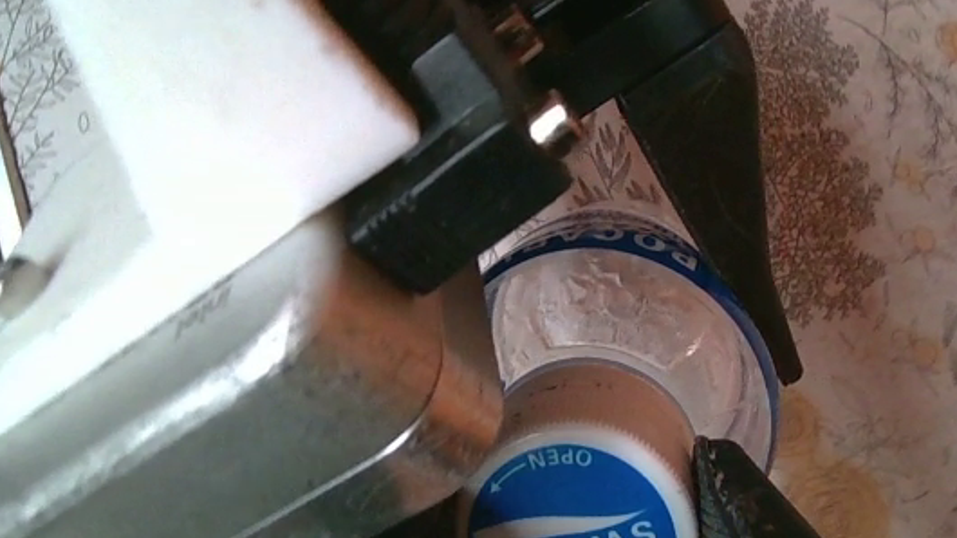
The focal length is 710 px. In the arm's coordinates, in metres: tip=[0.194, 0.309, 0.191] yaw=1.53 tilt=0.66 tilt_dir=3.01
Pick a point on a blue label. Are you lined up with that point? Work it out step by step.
Blue label: pixel (569, 529)
Going straight down, the gripper lands at: (536, 420)
Error right in the image ≈ -0.002 m
Error up in the image ≈ -0.003 m
Image right, in the arm's axes = (cos(yaw), sin(yaw)) = (cos(1.53), sin(1.53)) = (0.041, 0.999)
Image up, in the arm's axes = (-sin(yaw), cos(yaw)) = (-0.999, 0.041)
Move = error right · image right + error up · image up = -0.002 · (0.041, 0.999) + (-0.003) · (-0.999, 0.041) = (0.003, -0.002) m
Goal = tip + move = (0.194, 0.309) + (0.003, -0.002) = (0.197, 0.307) m
Distance to move = √(0.003² + (-0.002)²) = 0.004 m
Lined up (within 0.02 m)? 0.004 < 0.02, so yes
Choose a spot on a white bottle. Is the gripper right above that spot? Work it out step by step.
White bottle: pixel (598, 322)
Going straight down, the gripper lands at: (536, 420)
Error right in the image ≈ 0.006 m
Error up in the image ≈ 0.024 m
Image right, in the arm's axes = (cos(yaw), sin(yaw)) = (cos(1.53), sin(1.53)) = (0.041, 0.999)
Image up, in the arm's axes = (-sin(yaw), cos(yaw)) = (-0.999, 0.041)
Move = error right · image right + error up · image up = 0.006 · (0.041, 0.999) + 0.024 · (-0.999, 0.041) = (-0.024, 0.007) m
Goal = tip + move = (0.194, 0.309) + (-0.024, 0.007) = (0.170, 0.316) m
Distance to move = √((-0.024)² + 0.007²) = 0.025 m
Lined up (within 0.02 m)? 0.025 ≥ 0.02, so no
